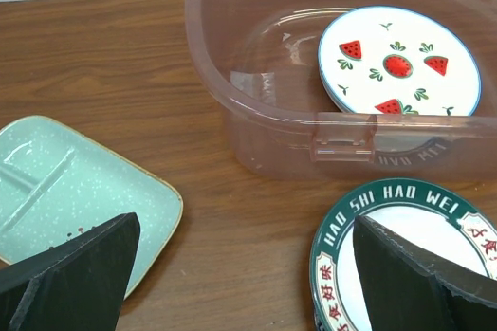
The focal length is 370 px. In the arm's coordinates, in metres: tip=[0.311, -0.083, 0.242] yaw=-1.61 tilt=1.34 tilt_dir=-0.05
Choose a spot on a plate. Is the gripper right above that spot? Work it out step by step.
Plate: at (41, 184)
Where the gripper would land: (242, 306)
Offset right in the image ≈ -0.205 m
Offset up in the image ≈ 0.110 m
Image right, in the arm's axes = (cos(yaw), sin(yaw)) = (cos(-1.61), sin(-1.61)) = (-0.039, -0.999)
Image up, in the arm's axes = (-sin(yaw), cos(yaw)) = (0.999, -0.039)
Move = offset right × image right + offset up × image up = -0.205 × (-0.039, -0.999) + 0.110 × (0.999, -0.039) = (0.118, 0.201) m
Goal = tip + move = (0.311, -0.083) + (0.118, 0.201) = (0.429, 0.118) m
Length of the move = √(0.118² + 0.201²) = 0.233 m
Lined up (within 0.02 m)? 0.233 ≥ 0.02, so no
